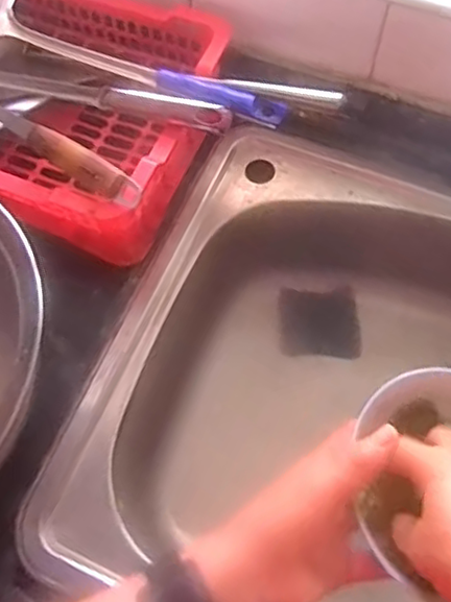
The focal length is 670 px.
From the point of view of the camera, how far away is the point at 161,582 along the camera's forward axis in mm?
411

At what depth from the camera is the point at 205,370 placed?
2.529 feet

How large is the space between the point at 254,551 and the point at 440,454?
0.396 feet

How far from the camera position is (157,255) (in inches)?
25.79

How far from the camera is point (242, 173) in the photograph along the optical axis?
27.15 inches

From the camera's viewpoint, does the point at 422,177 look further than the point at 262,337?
No

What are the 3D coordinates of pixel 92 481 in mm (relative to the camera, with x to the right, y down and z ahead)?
(-107, 139, 581)

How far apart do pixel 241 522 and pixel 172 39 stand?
47.6cm

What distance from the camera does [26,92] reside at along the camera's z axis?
0.634 m

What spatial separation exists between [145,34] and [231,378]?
0.389 metres

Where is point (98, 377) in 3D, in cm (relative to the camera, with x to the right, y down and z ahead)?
(-11.2, 6.2, 61.9)

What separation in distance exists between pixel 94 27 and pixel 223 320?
14.33 inches

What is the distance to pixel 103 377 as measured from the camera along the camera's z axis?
61.7cm

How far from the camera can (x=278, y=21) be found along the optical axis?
2.101ft

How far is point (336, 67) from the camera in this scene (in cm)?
66.1

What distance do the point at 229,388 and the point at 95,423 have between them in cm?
20.4

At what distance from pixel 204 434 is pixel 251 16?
44.2cm

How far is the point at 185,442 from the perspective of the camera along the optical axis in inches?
29.25

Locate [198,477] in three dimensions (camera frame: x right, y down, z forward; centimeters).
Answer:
(-2.7, 17.1, 73.3)
